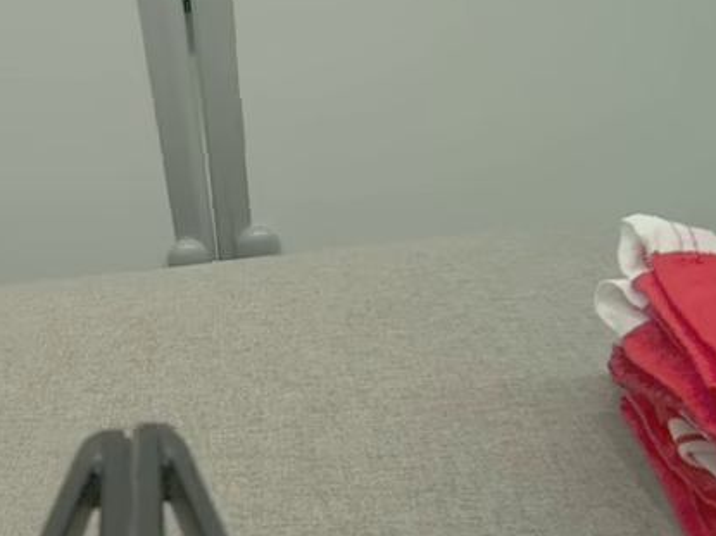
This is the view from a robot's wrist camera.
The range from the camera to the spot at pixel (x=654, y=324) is 297 millimetres.
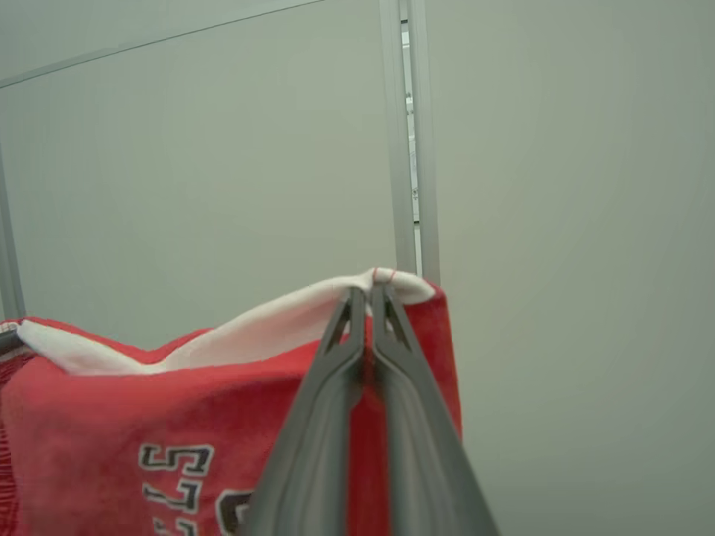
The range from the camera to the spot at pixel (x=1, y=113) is 805 millimetres.
